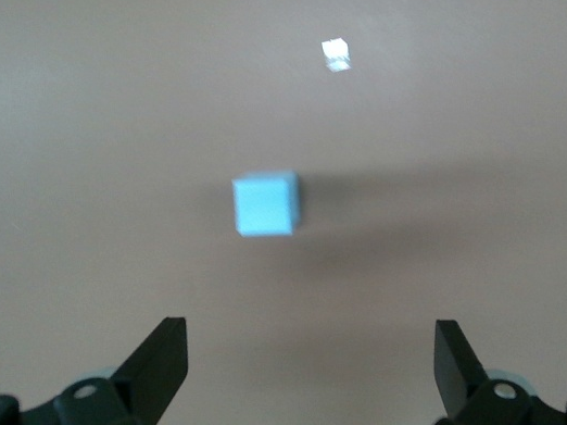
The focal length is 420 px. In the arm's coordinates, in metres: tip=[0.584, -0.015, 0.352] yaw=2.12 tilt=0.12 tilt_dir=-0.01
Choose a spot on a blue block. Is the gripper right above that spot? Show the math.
Blue block: pixel (266, 196)
Spot straight below the gripper: (348, 164)
Offset right in the picture ≈ -0.090 m
Offset up in the picture ≈ -0.025 m
Picture right, in the arm's axes = (cos(yaw), sin(yaw)) = (cos(2.12), sin(2.12)) = (-0.522, 0.853)
Picture up, in the arm's axes = (-sin(yaw), cos(yaw)) = (-0.853, -0.522)
Move = offset right × picture right + offset up × picture up = -0.090 × (-0.522, 0.853) + (-0.025) × (-0.853, -0.522) = (0.068, -0.064) m
New position = tip + move = (0.584, -0.015) + (0.068, -0.064) = (0.652, -0.079) m
Distance to move = √(0.068² + (-0.064)²) = 0.093 m
Lined up (within 0.02 m)? 0.093 ≥ 0.02, so no
